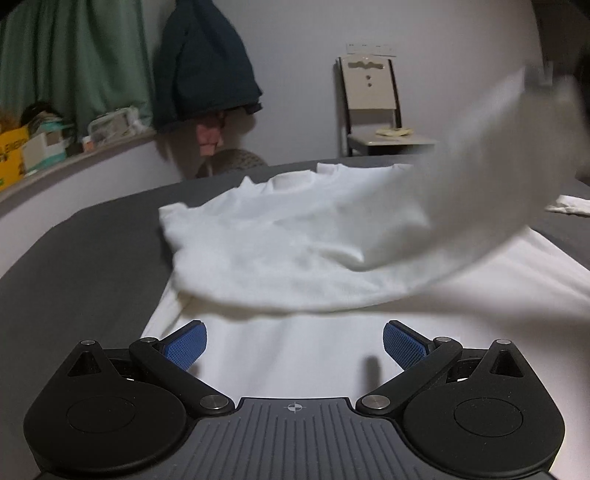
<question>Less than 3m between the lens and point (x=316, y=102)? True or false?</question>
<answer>True.</answer>
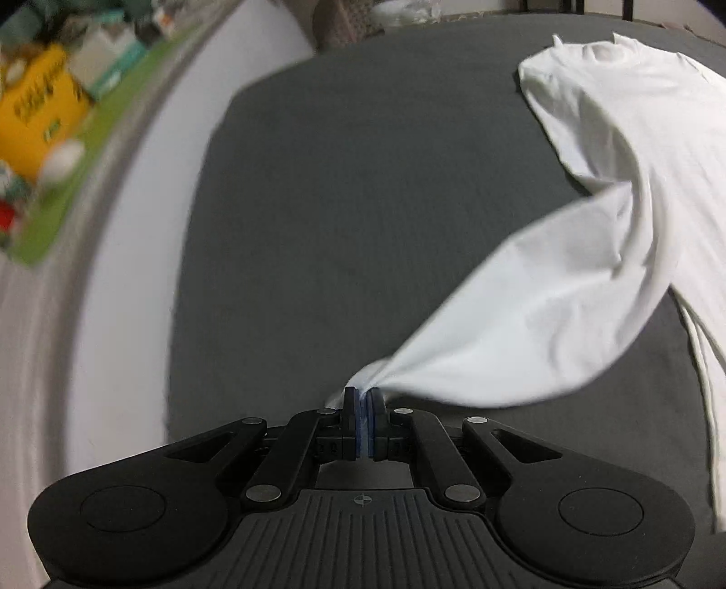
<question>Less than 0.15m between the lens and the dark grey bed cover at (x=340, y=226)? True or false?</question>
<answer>False.</answer>
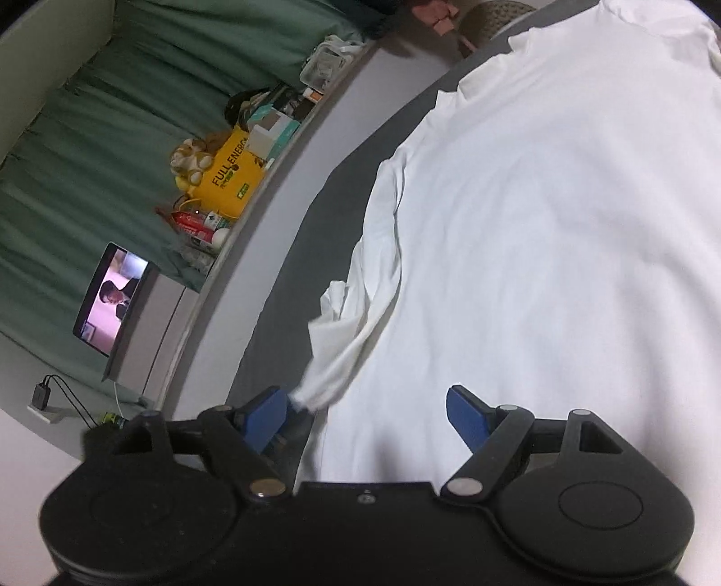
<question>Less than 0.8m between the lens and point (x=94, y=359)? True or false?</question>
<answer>False.</answer>
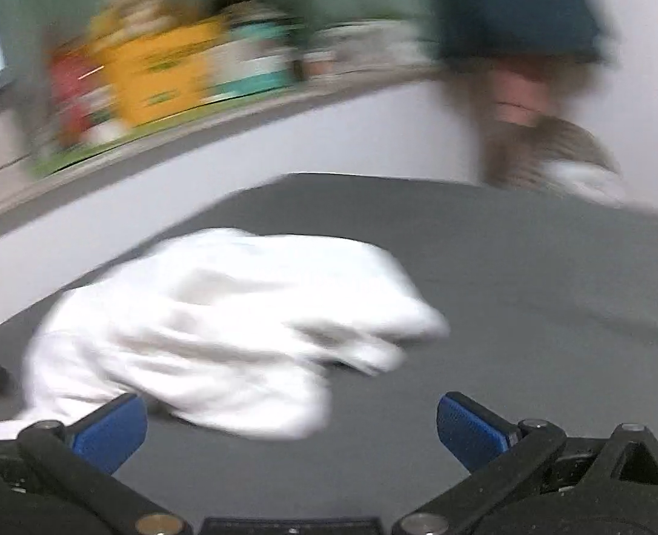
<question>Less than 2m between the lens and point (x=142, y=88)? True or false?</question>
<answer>True.</answer>
